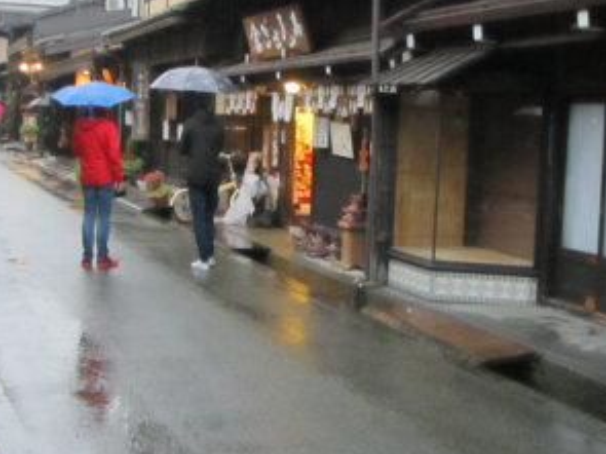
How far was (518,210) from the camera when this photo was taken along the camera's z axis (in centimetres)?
1282

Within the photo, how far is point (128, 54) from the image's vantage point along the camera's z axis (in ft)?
102

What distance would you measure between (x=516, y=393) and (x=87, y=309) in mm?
5037

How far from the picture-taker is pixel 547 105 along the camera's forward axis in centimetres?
1173

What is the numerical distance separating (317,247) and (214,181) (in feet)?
7.44

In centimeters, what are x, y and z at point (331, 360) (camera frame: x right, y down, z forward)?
(28, 126, 951)

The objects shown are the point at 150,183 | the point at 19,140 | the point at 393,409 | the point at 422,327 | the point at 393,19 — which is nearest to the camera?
the point at 393,409

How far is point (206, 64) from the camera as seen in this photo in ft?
75.8

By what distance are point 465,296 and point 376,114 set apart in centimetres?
273

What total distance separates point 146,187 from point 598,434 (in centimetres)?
1924

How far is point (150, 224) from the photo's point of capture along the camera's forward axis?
19.8 metres

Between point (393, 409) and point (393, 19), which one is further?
point (393, 19)

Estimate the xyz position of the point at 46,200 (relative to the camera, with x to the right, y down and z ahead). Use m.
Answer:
(-6.03, -0.63, 23.76)

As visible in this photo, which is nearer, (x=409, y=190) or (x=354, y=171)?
(x=409, y=190)

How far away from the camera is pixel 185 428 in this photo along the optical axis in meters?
7.27

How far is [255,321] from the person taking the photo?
11102 millimetres

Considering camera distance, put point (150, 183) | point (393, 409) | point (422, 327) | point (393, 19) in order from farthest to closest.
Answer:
point (150, 183) > point (393, 19) > point (422, 327) > point (393, 409)

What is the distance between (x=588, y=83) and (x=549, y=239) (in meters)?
1.93

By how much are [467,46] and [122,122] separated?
78.7ft

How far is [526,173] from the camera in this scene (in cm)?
1261

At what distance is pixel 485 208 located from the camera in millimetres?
13585

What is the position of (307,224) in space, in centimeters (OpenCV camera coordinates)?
(7, -4, 1693)

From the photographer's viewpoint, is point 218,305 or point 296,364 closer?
point 296,364
